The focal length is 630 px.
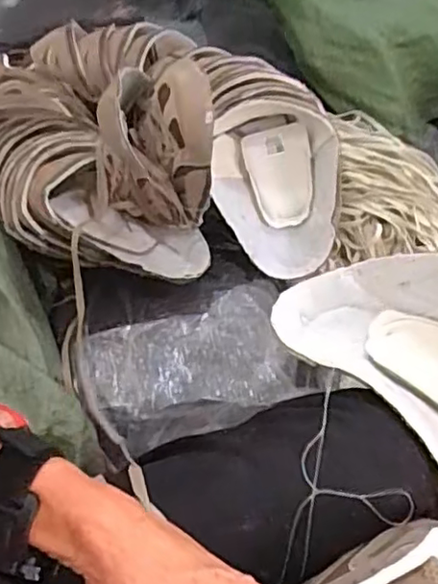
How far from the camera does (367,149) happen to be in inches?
36.20

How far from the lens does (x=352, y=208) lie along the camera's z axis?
2.808 feet

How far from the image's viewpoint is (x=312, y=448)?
0.377m

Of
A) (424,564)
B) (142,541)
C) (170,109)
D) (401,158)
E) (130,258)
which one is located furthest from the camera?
(401,158)

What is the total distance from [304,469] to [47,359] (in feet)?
1.448

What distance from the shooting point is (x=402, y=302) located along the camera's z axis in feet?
1.597

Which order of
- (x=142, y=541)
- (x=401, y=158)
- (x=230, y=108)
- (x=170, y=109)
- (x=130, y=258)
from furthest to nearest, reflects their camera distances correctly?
(x=401, y=158), (x=230, y=108), (x=130, y=258), (x=170, y=109), (x=142, y=541)

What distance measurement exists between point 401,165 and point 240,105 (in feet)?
0.839

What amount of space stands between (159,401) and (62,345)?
0.476ft

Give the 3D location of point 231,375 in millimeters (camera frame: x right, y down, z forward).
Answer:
(15, 98, 739)

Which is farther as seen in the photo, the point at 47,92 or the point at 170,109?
the point at 47,92

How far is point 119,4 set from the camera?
1.271 metres

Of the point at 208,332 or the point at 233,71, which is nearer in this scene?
the point at 208,332

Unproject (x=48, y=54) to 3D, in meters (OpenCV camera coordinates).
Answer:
(-0.228, -0.319, 0.887)

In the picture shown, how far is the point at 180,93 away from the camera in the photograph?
0.619m

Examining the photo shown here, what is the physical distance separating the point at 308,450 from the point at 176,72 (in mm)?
418

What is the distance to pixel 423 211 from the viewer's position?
33.77 inches

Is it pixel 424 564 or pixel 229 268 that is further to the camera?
pixel 229 268

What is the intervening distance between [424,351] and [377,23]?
675 millimetres

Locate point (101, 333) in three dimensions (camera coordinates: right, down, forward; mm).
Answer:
(-136, 50, 748)

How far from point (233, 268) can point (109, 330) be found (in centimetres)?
18.1

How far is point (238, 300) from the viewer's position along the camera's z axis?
2.545ft

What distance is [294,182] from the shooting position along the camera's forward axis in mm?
815
